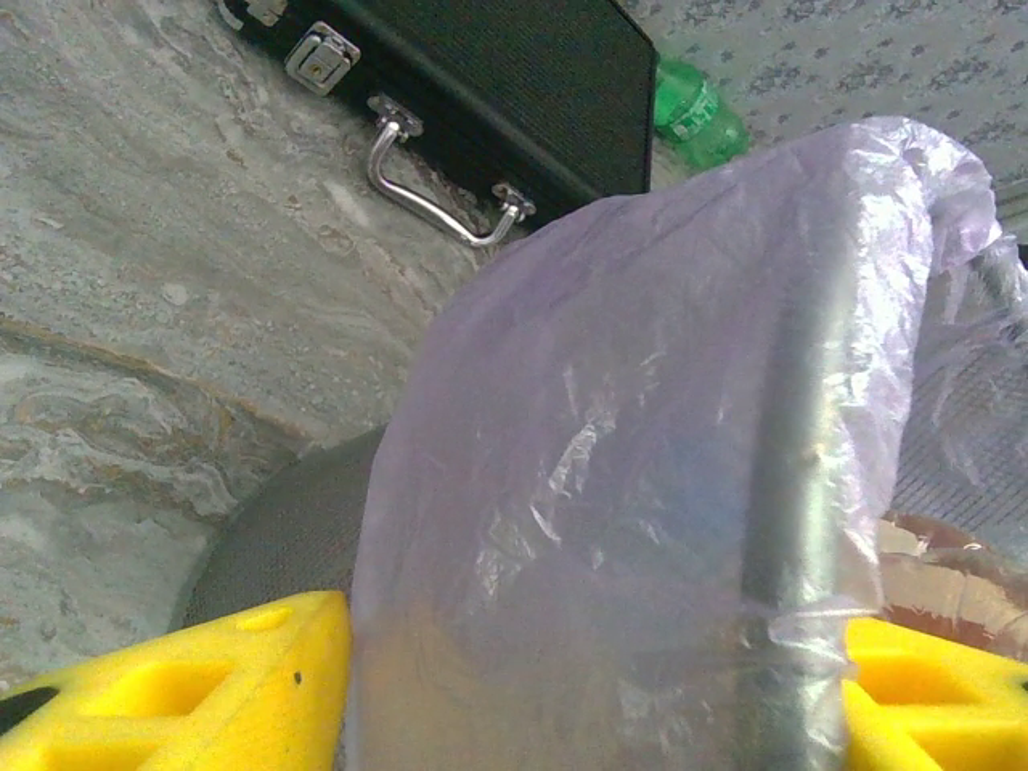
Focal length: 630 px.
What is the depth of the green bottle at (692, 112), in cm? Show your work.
True span: about 6.1 cm
Opposite edges: (664, 135), (717, 94)
Span in the image = sqrt((717 - 664)^2 + (135 - 94)^2) = 67 px
Distance from the camera = focal length * true span / span in the image = 630 * 6.1 / 67 = 57.4 cm
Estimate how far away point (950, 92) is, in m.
0.626
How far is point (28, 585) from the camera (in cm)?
23.4
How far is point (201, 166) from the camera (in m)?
0.309
